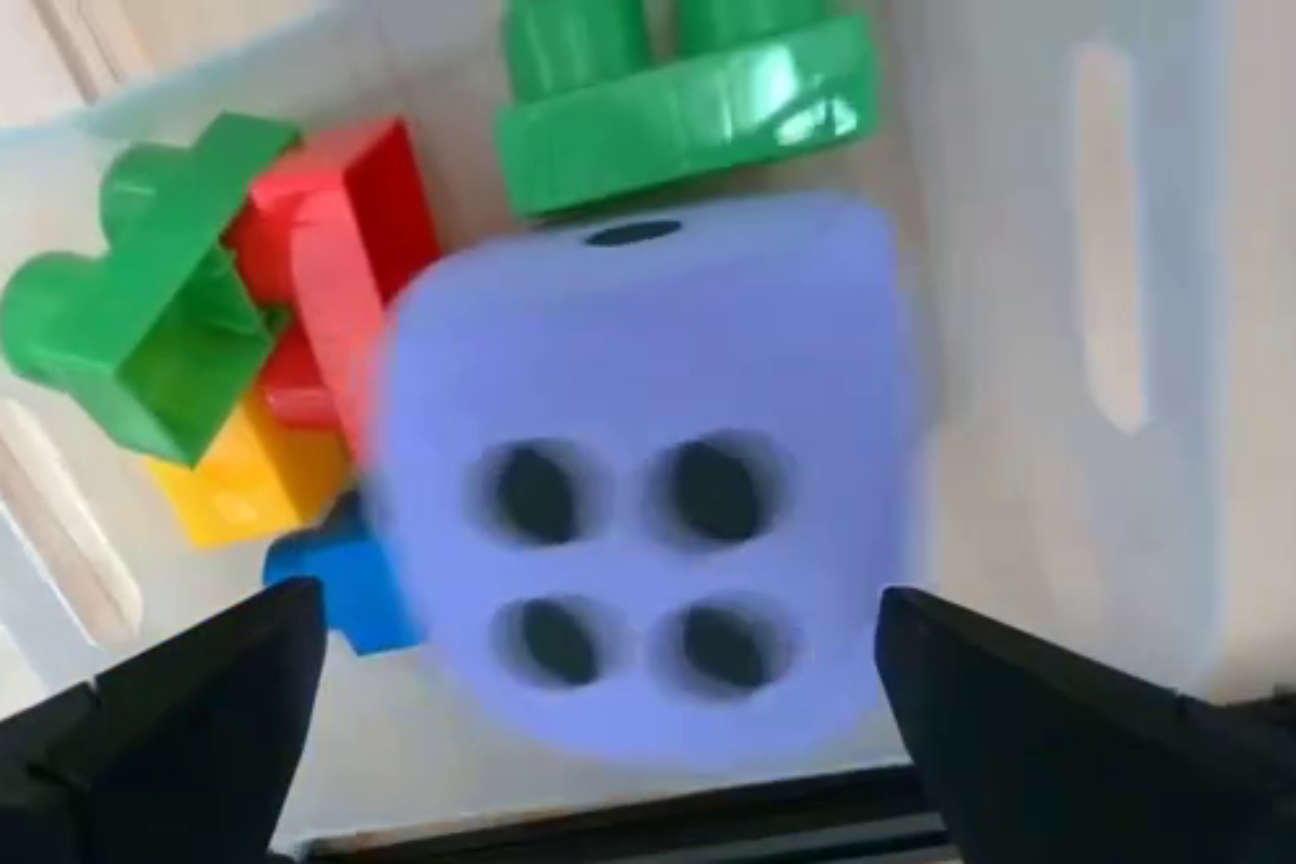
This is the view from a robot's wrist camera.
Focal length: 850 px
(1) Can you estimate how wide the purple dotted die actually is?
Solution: I'd say 3.0 inches.
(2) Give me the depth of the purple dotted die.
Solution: It's about 4.5 inches away.
